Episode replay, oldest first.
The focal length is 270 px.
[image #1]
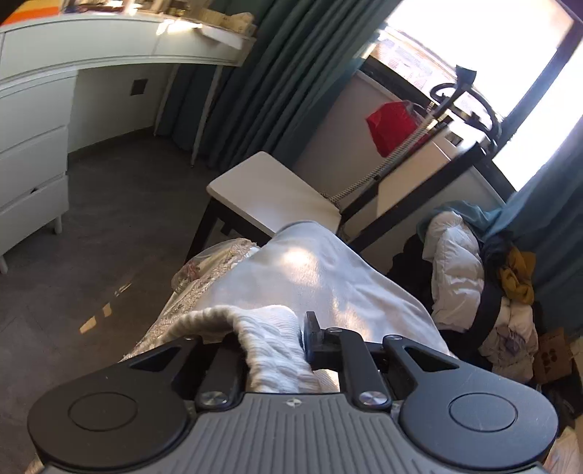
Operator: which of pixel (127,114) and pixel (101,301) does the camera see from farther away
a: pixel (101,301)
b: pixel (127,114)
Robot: b
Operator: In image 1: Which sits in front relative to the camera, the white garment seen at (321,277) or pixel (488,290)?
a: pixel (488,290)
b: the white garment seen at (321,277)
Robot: b
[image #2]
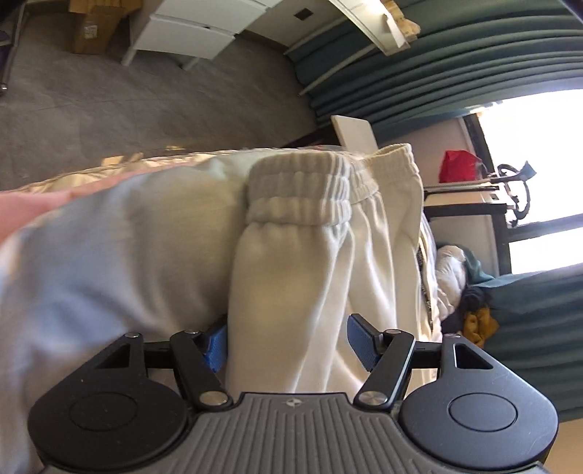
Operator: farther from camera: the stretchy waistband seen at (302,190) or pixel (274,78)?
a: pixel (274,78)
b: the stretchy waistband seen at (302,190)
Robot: a
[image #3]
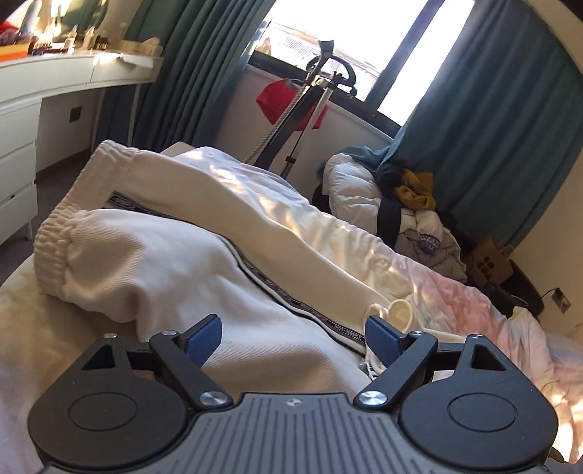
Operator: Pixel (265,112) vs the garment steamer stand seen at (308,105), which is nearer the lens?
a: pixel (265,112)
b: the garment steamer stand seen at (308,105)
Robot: b
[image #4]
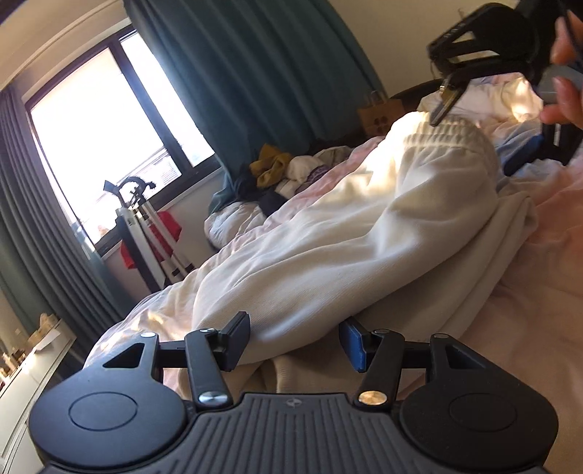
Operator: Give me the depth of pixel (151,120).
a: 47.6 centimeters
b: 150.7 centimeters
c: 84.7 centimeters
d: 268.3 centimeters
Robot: b
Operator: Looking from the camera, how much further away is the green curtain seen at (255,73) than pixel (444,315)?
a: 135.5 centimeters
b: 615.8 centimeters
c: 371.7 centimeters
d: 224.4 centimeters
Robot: a
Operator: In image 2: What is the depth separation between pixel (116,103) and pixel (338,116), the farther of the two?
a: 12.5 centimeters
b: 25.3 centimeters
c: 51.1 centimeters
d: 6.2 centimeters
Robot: b
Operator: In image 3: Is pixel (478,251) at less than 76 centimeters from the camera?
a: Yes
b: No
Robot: b
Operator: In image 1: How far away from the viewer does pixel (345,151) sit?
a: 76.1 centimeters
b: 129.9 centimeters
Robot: b
